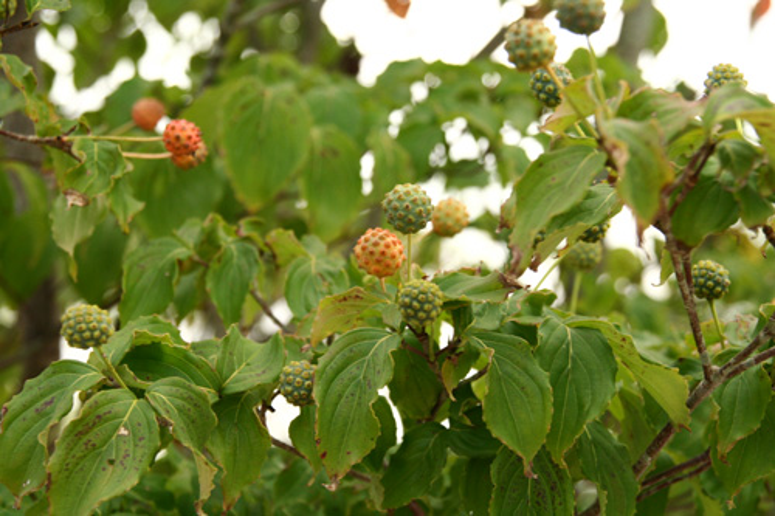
> Width of the round bumpy fruit at (529, 45) please.
(a) 0.9 cm (b) 1.9 cm (c) 0.4 cm
(b)
> What's the depth of the red fruit at (378, 253) in this frame?
(a) 27.9 cm (b) 51.4 cm
(b)
> Tell me how wide the unripe green fruit at (86, 326) is.
(a) 3.2 cm (b) 2.0 cm
(b)
> From this photo, how wide is the red fruit at (378, 253) (cm)?
1.9 cm
> What is the depth value of the round bumpy fruit at (529, 45)?
(a) 171.5 cm (b) 46.6 cm (c) 24.3 cm (d) 89.4 cm
(b)
> Measure the straight-line distance from the red fruit at (378, 253) to the green leaf at (351, 395).
(a) 6.3 cm (b) 10.6 cm
(a)
